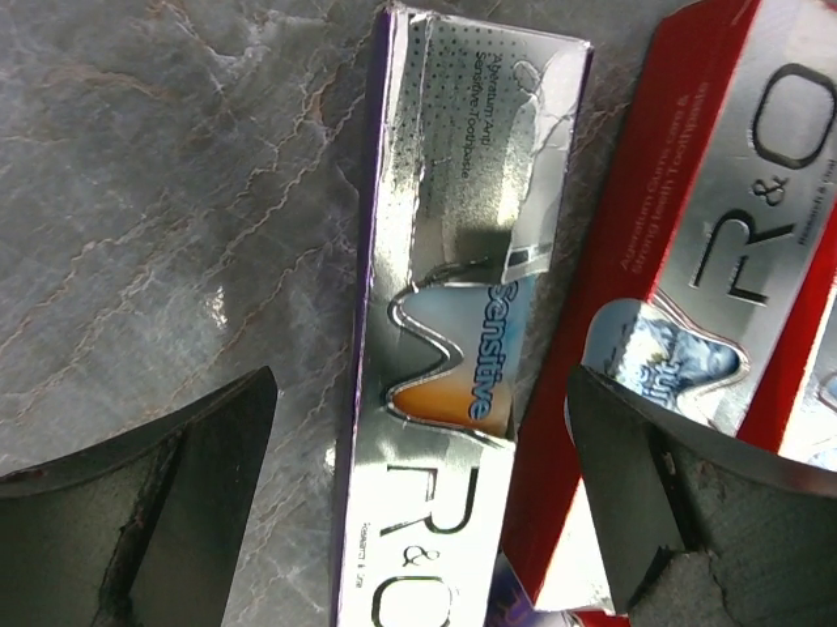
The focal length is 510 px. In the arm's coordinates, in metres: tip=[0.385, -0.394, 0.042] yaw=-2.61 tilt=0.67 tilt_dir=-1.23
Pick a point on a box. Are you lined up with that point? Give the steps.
Box: pixel (716, 205)
Where the gripper would land, going straight down: (420, 379)
Error right in the picture ≈ 0.076 m
Error up in the picture ≈ 0.049 m
Picture right, in the arm's axes = (cos(yaw), sin(yaw)) = (cos(-2.61), sin(-2.61)) = (-0.862, -0.507)
Picture up, in the arm's axes = (-sin(yaw), cos(yaw)) = (0.507, -0.862)
Move = error right * picture right + error up * picture up = 0.076 * (-0.862, -0.507) + 0.049 * (0.507, -0.862) = (-0.041, -0.081) m
New position = tip + move = (0.385, -0.394) + (-0.041, -0.081) = (0.344, -0.475) m
Length of the move = sqrt((-0.041)^2 + (-0.081)^2) = 0.091 m
Lined up (within 0.02 m)? 0.091 >= 0.02, so no
